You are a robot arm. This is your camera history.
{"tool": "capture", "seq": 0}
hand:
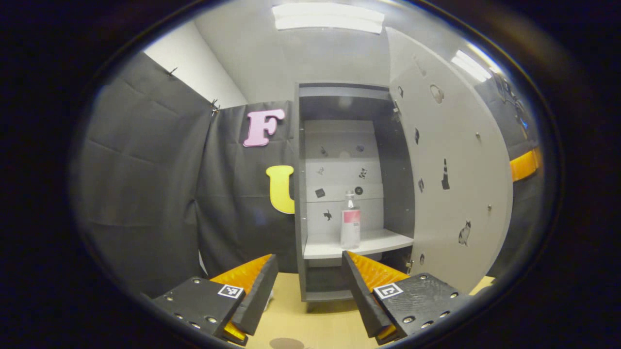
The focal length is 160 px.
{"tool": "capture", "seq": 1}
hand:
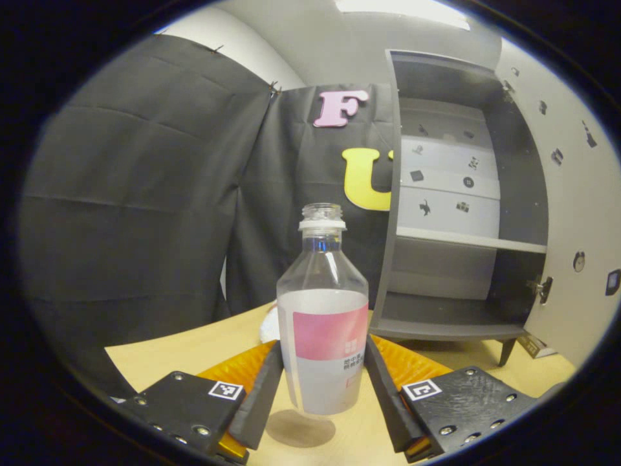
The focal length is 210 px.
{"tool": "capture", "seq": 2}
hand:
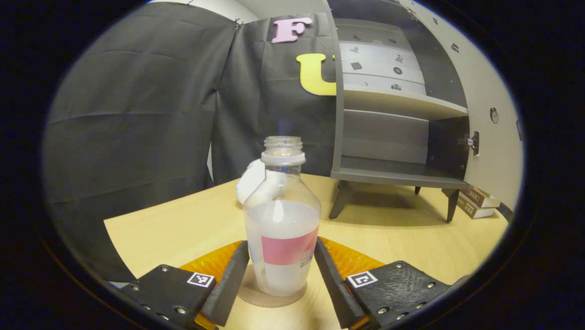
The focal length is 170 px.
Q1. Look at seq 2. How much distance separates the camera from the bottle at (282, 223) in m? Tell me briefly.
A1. 0.103 m or so.

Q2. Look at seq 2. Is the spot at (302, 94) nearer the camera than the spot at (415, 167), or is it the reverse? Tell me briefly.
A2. The spot at (415, 167), I think.

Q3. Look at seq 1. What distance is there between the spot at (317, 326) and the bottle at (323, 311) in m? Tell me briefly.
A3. Best guess: 0.010 m.

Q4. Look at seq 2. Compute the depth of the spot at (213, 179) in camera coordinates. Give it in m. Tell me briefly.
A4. About 1.011 m from the camera.

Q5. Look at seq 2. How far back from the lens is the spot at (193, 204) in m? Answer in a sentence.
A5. That's 0.415 m.

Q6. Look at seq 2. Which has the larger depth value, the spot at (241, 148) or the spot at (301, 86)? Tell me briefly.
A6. Probably the spot at (241, 148).

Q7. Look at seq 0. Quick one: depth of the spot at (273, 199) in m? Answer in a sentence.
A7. Its depth is about 0.886 m.

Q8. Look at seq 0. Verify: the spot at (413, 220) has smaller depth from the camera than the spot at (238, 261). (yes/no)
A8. yes

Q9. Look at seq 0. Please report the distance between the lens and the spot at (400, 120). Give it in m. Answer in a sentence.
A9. It's roughly 0.473 m from the lens.

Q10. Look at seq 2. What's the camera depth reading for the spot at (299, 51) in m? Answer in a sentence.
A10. It's 0.757 m away.

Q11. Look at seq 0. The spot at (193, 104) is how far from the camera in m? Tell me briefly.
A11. 0.850 m or so.

